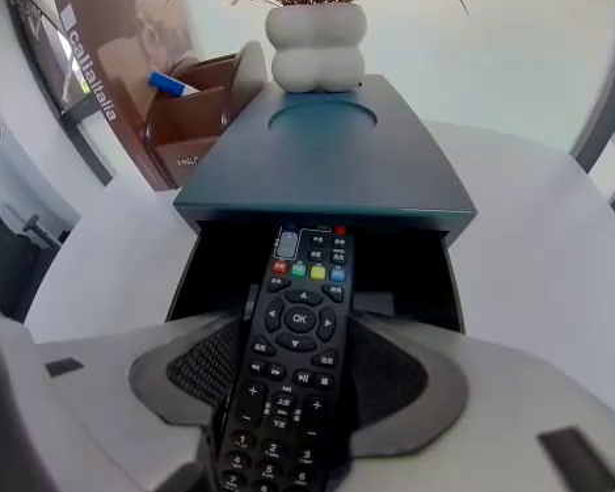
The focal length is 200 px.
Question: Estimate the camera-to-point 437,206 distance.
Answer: Approx. 78 millimeters.

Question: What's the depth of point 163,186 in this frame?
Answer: Approx. 197 millimeters.

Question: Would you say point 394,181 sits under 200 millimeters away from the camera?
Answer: Yep.

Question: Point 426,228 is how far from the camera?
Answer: Approx. 85 millimeters.

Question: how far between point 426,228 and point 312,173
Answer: Approx. 61 millimeters.

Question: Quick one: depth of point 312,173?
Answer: Approx. 94 millimeters.

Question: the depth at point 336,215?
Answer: Approx. 84 millimeters.

